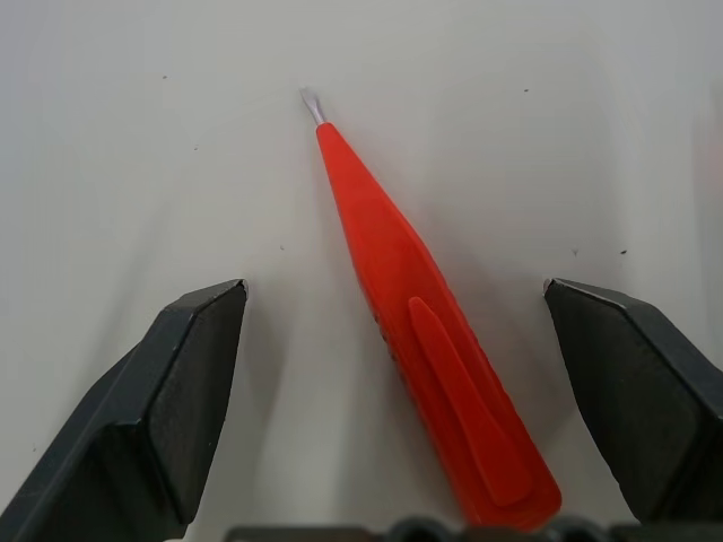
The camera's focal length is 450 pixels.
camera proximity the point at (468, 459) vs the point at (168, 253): point at (468, 459)
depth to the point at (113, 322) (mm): 108
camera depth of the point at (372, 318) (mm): 104
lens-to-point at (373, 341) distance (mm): 102
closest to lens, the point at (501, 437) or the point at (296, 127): point at (501, 437)
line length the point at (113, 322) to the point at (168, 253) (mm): 21
